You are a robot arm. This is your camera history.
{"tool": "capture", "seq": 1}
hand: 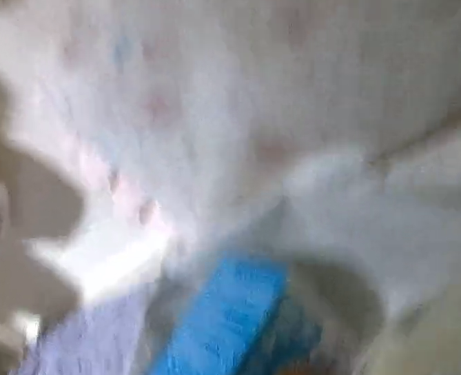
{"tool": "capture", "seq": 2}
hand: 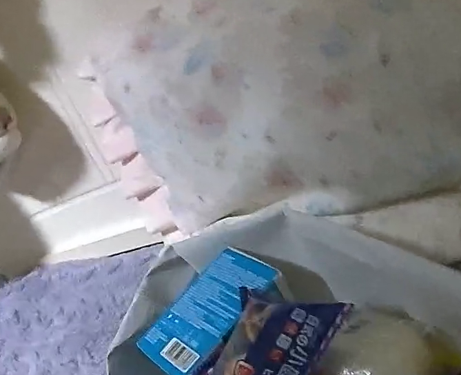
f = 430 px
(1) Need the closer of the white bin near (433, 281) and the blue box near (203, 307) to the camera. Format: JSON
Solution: {"result": "white bin"}
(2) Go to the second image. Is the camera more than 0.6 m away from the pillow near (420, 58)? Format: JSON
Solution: {"result": false}
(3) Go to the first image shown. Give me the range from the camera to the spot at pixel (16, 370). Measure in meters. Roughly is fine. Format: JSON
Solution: {"result_m": 0.60}
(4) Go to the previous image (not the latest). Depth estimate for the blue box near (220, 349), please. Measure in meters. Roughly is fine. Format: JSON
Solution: {"result_m": 0.19}
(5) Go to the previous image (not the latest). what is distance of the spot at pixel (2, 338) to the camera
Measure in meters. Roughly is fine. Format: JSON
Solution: {"result_m": 0.67}
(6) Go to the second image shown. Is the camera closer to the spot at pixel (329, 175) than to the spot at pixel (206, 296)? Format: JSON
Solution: {"result": false}
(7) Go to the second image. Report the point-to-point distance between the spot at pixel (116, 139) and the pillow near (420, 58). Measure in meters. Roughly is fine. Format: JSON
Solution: {"result_m": 0.30}
